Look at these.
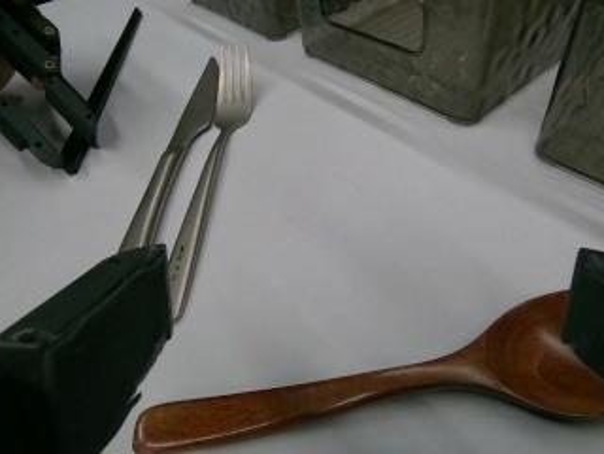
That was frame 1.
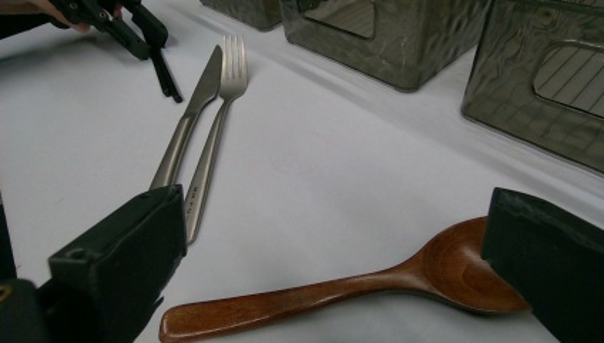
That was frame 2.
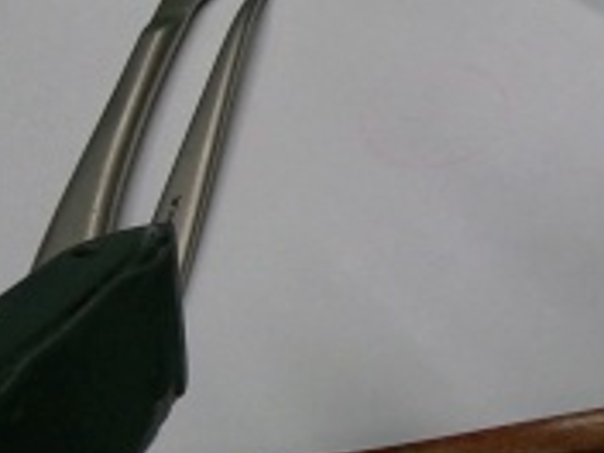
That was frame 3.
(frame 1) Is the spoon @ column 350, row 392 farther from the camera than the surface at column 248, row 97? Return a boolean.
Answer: False
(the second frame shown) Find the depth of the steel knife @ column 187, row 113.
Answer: Roughly 0.247 meters from the viewpoint.
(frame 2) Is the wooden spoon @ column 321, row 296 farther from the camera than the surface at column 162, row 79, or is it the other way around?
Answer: Probably the surface at column 162, row 79.
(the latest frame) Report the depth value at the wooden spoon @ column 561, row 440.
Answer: Estimated at 0.128 meters.
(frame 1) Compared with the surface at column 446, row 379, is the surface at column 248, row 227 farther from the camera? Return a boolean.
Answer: True
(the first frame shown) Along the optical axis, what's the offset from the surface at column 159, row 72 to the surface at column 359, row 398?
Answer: Depth difference is -0.185 meters.
